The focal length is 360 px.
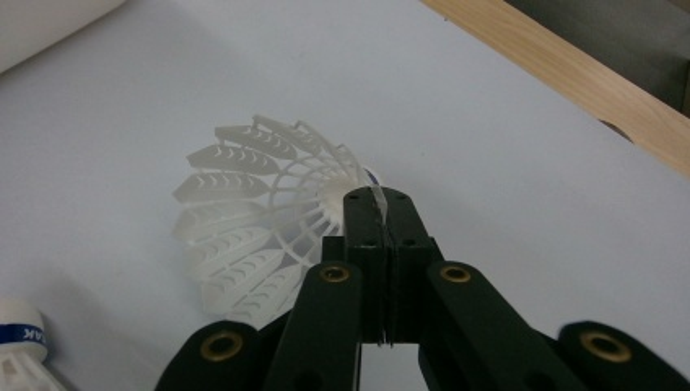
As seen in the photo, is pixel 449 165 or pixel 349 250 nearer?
pixel 349 250

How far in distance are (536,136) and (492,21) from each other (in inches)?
4.97

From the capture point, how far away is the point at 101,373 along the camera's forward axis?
118 millimetres

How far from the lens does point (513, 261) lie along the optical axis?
171mm

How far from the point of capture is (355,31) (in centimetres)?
21.4

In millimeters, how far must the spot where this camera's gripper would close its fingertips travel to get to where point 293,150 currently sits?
56

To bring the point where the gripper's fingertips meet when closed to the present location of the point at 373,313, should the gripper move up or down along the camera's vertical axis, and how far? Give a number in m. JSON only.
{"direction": "down", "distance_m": 0.020}

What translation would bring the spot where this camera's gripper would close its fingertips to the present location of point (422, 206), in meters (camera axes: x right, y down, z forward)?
(0.029, -0.001, 0.061)

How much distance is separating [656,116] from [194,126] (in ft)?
1.10

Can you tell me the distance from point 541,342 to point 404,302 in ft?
0.10

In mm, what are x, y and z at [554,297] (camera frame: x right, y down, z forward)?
(100, 49, 168)

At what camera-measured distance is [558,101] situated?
227mm

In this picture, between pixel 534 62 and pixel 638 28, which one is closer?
pixel 534 62

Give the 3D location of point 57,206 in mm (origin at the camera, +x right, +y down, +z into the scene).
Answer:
(-112, 4, 137)

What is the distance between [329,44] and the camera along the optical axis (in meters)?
0.20

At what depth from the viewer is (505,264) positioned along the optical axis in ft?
0.56

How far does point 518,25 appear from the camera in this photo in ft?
0.95

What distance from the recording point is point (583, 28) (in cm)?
140.9

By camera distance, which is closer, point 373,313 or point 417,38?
point 373,313

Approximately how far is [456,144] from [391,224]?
0.12 meters

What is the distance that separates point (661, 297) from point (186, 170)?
0.24 metres

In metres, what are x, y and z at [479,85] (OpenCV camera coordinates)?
(0.083, -0.068, 0.218)

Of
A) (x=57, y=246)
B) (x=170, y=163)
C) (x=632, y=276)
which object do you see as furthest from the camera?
(x=632, y=276)

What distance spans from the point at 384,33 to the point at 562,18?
158.5 cm

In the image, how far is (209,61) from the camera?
0.18 metres

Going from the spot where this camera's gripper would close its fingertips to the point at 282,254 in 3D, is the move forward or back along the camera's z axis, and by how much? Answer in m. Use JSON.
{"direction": "forward", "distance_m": 0.027}

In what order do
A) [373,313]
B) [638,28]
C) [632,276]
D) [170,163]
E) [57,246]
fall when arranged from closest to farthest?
[373,313] → [57,246] → [170,163] → [632,276] → [638,28]
